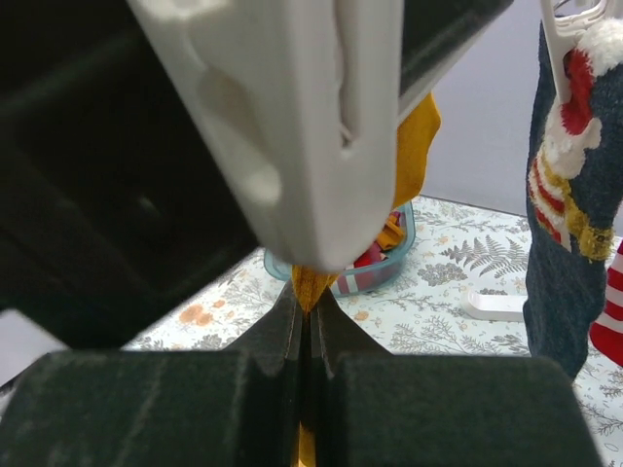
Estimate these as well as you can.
| depth at the spot at pixel x=218, y=388 (metres) | 0.033 |
| less depth (the spot at pixel x=433, y=377 vs the spot at pixel x=239, y=332) | spot at pixel x=433, y=377 |
| the spot at pixel x=146, y=443 / the spot at pixel x=433, y=377 distance (metres) | 0.024 |
